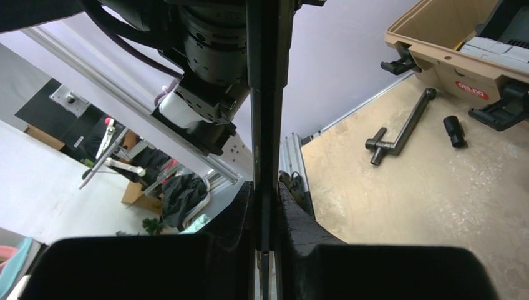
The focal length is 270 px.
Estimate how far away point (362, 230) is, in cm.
59.4
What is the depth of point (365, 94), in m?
0.863
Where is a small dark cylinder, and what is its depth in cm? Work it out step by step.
Pixel: (454, 130)
Edges: (448, 116), (461, 147)
Size in the image = √((461 - 448)² + (147 - 116)²) = 34 px
Actual size ≈ 7.3 cm
Distance from the camera = focal length · actual size / size in the image = 270 · 7.3 / 34 = 58.0 cm
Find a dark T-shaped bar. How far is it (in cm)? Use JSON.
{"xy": [412, 125], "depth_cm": 65.0}
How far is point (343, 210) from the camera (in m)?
0.657
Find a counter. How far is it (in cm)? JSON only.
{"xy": [436, 200], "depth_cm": 52.4}
